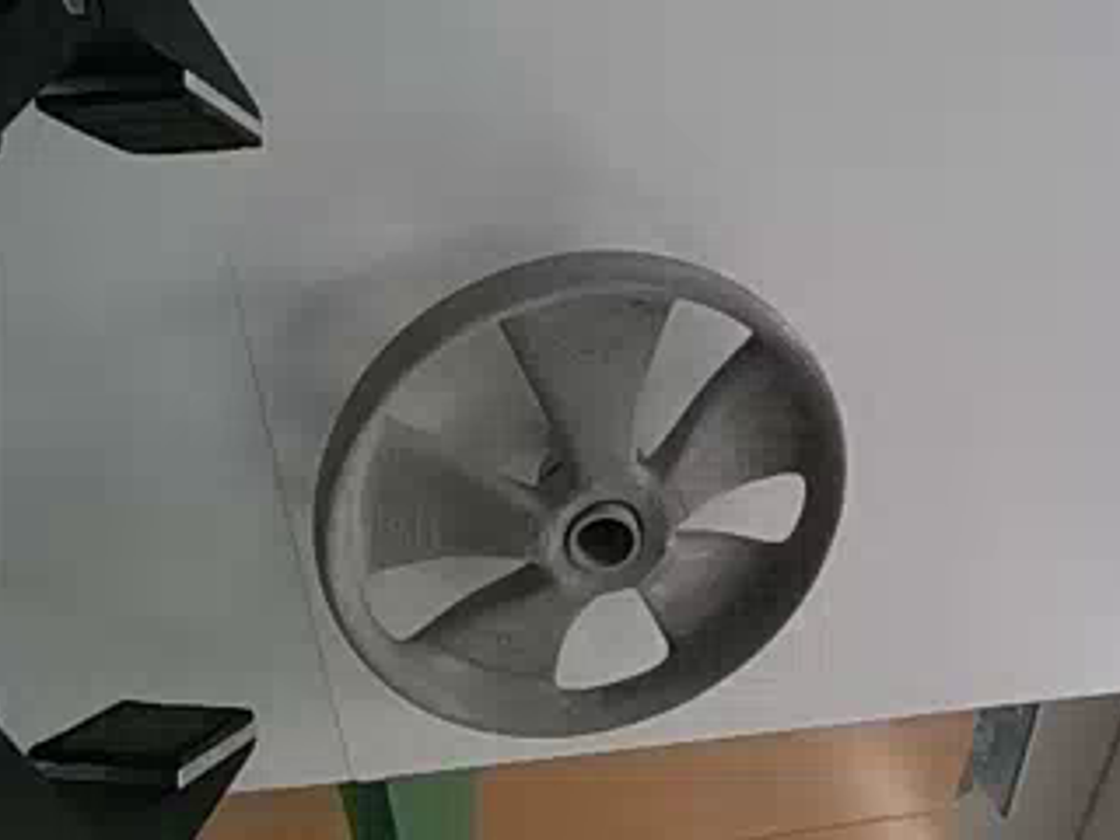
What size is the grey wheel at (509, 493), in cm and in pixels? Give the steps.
True size ≈ 27.0 cm
Opposite edges: (320, 493), (841, 493)
Apparent size = 841 - 320 = 521 px
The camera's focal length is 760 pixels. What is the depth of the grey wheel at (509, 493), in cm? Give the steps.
Distance from the camera = focal length × true size / apparent size = 760 × 27.0 / 521 = 39.4 cm
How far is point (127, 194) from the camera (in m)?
0.390
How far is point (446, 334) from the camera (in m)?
0.318
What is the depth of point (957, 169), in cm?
43.7
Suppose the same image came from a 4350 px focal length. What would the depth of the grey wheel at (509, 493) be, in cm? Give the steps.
Distance from the camera = focal length × true size / apparent size = 4350 × 27.0 / 521 = 225.4 cm
